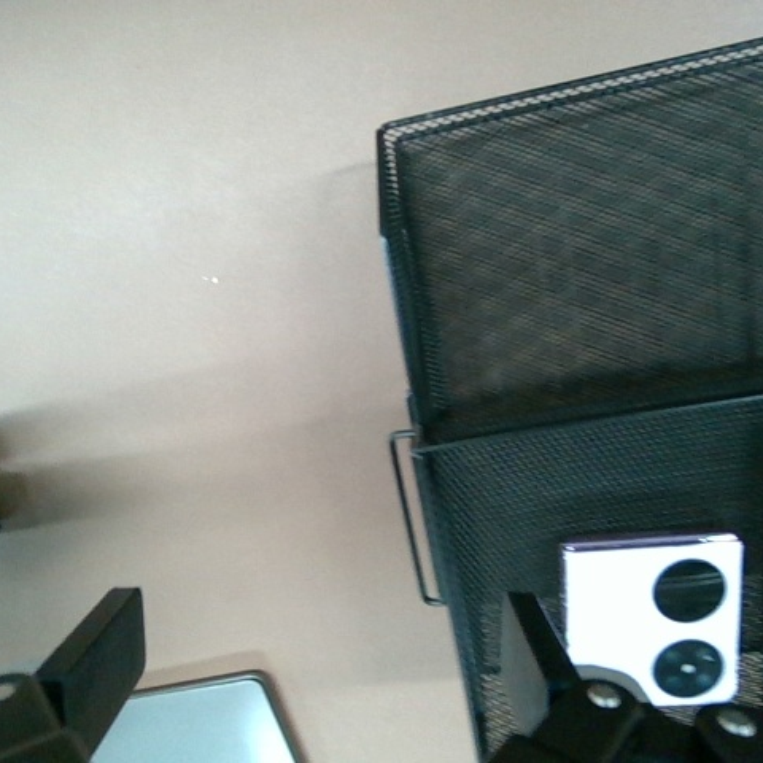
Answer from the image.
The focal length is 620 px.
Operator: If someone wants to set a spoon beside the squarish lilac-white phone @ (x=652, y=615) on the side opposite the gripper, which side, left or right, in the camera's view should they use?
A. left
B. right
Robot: B
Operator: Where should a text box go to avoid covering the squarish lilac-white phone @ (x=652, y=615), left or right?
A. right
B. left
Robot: B
